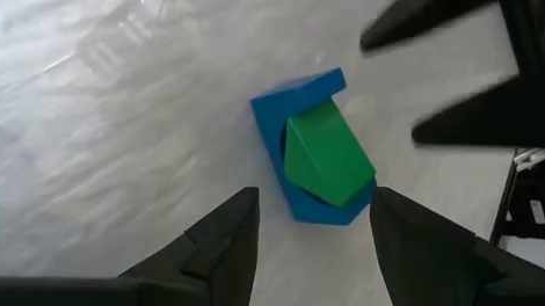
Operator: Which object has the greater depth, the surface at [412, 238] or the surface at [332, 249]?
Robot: the surface at [332, 249]
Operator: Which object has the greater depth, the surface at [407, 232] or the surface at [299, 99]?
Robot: the surface at [299, 99]
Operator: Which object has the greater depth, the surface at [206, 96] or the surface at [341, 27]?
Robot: the surface at [341, 27]
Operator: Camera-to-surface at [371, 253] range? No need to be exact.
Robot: Depth: 221 mm.
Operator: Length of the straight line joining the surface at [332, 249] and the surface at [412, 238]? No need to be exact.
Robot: About 125 mm.
